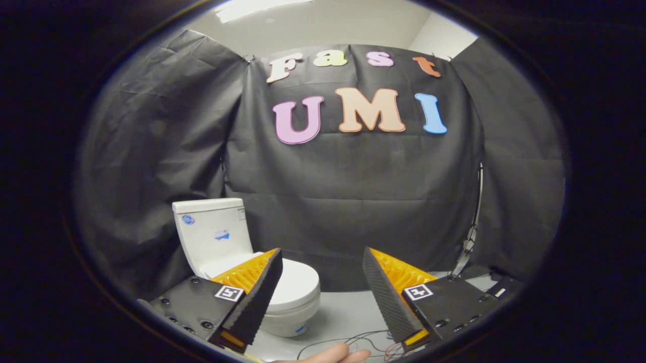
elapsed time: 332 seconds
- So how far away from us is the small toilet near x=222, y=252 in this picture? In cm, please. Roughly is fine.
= 57
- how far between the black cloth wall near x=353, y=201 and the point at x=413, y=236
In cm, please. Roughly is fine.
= 40
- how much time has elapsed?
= 332 seconds have elapsed.
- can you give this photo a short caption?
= a robot gripper faces a white toilet in a space draped with black fabric, with colorful letters hung above.
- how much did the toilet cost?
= i can't tell what it cost from a photo.
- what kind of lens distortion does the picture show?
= strong fisheye with dark edges
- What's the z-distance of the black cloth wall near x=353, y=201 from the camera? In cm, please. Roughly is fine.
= 80
